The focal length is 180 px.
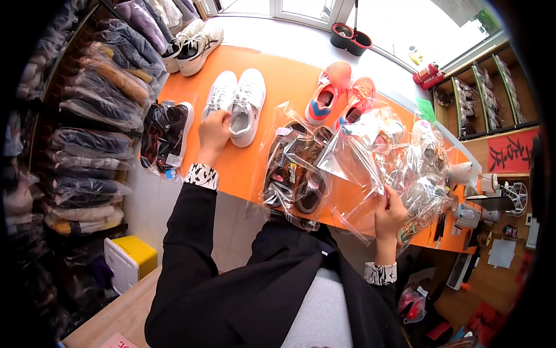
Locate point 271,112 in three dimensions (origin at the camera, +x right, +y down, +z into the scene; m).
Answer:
(-0.010, -0.230, 0.605)

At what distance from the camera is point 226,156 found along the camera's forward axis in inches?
25.17

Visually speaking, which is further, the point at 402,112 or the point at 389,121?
the point at 402,112

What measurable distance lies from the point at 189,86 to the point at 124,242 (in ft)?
4.940

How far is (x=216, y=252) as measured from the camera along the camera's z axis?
4.696ft

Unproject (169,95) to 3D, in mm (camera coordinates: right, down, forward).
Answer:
(-455, -355, 614)

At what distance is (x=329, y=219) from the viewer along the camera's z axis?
0.606 meters

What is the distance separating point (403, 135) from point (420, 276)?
56.54 inches

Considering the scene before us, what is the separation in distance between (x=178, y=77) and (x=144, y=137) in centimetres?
30.8

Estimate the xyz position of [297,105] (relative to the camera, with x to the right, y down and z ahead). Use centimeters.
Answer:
(8.2, -25.9, 60.0)

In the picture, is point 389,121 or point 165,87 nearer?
point 389,121

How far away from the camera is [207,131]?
1.277ft

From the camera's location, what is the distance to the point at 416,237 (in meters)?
0.600

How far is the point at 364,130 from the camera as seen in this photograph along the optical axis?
0.496 metres

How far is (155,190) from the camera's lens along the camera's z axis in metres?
1.451

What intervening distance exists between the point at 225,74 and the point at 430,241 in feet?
4.062

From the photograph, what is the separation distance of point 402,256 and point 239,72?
2.479 metres

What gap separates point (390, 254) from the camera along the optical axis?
1.017 feet

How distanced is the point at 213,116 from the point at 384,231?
470mm

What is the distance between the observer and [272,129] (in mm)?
600
